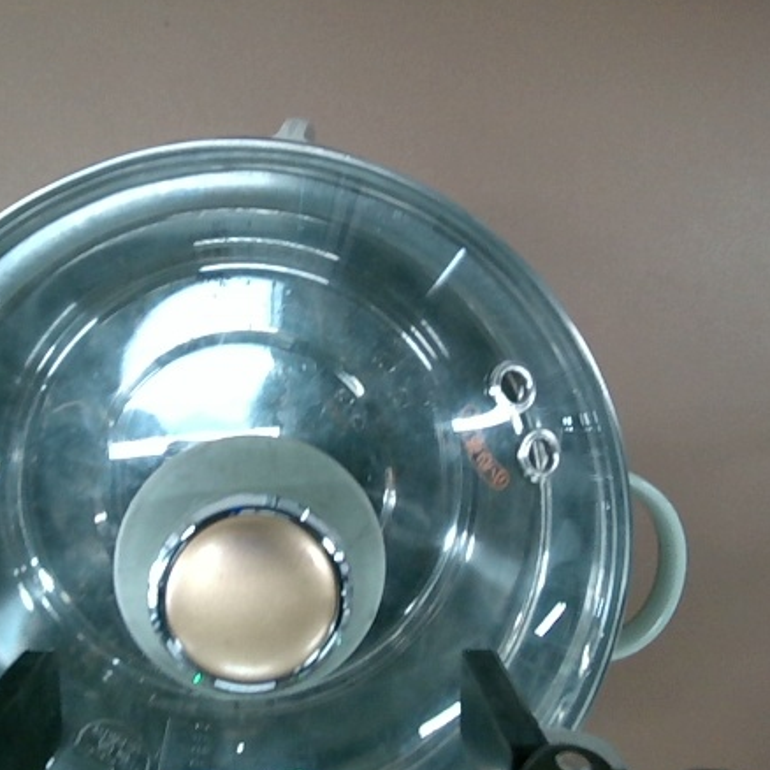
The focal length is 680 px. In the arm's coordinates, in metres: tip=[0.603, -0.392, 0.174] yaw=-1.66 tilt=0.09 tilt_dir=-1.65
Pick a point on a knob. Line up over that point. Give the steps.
Knob: at (252, 598)
Where the gripper would land: (261, 664)
Offset right in the picture ≈ -0.002 m
Offset up in the picture ≈ 0.022 m
Picture right, in the arm's axes = (cos(yaw), sin(yaw)) = (cos(-1.66), sin(-1.66)) = (-0.089, -0.996)
Picture up, in the arm's axes = (-sin(yaw), cos(yaw)) = (0.996, -0.089)
Move = offset right × picture right + offset up × picture up = -0.002 × (-0.089, -0.996) + 0.022 × (0.996, -0.089) = (0.022, 0.000) m
Target = tip + move = (0.603, -0.392) + (0.022, 0.000) = (0.625, -0.392) m
Distance to move = √(0.022² + 0.000²) = 0.022 m
Lined up before the move (within 0.02 m)? 0.022 ≥ 0.02, so no
